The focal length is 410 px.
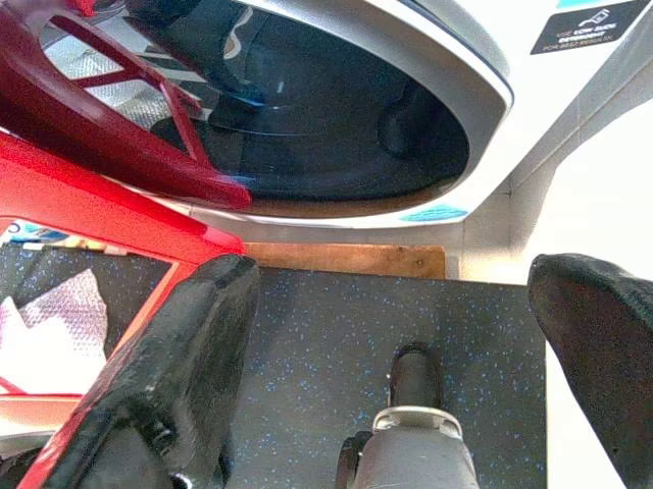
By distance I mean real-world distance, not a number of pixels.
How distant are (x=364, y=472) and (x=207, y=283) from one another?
0.619 ft

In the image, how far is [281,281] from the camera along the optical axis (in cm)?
65.8

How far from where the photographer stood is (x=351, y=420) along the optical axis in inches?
23.77

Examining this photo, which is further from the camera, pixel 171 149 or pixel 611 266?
pixel 171 149

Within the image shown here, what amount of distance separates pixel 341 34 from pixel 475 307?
20.36 inches

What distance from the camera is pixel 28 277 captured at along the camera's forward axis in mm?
720

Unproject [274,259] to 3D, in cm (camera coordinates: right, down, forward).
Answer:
(-9.7, 3.8, 72.6)

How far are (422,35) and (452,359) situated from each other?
1.704 ft

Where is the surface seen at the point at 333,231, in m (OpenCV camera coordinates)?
(0.006, -0.011, 0.736)

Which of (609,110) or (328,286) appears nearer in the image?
(609,110)

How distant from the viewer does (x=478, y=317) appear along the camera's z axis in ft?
1.991

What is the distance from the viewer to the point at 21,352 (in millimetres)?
687

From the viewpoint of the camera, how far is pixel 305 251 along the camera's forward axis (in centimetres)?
72.8

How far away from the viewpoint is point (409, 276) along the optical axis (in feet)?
2.264

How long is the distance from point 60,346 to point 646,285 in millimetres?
812

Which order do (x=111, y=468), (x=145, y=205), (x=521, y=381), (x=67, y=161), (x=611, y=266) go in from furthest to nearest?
(x=521, y=381) > (x=145, y=205) > (x=67, y=161) > (x=611, y=266) > (x=111, y=468)

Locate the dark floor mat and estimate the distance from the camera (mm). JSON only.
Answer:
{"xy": [337, 335], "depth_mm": 629}

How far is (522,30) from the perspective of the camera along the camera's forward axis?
20.4 centimetres
